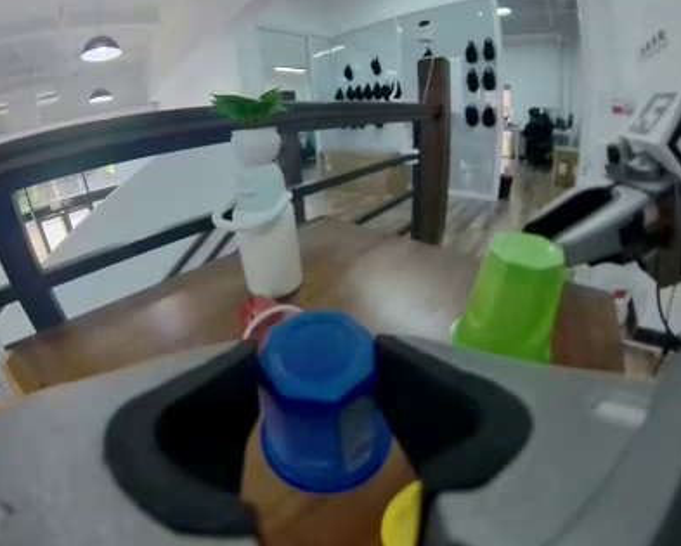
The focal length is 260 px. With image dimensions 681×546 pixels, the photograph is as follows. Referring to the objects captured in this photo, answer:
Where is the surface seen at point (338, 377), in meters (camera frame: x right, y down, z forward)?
(0.000, 0.037, 0.095)

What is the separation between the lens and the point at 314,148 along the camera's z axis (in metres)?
3.64

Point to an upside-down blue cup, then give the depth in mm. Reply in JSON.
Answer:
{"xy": [317, 399], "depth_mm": 88}

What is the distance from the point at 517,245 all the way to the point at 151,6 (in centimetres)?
543.3

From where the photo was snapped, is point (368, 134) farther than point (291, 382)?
Yes

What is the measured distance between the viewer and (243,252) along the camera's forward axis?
1.096 ft

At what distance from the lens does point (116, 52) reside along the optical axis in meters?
1.77

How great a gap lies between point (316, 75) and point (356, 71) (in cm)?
62.5

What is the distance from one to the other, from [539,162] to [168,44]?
21.793 ft

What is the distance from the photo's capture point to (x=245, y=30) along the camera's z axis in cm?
213.7

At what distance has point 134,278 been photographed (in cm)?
148.4

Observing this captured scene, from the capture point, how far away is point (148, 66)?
312.9cm

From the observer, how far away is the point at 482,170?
113.70 inches

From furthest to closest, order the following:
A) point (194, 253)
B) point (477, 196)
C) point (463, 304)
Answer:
1. point (477, 196)
2. point (194, 253)
3. point (463, 304)

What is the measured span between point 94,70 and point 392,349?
246.11 inches

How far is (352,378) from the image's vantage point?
9.4 cm

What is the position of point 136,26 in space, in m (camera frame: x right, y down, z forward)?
(-3.410, -3.932, 2.317)

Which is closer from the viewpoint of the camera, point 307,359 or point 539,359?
point 307,359
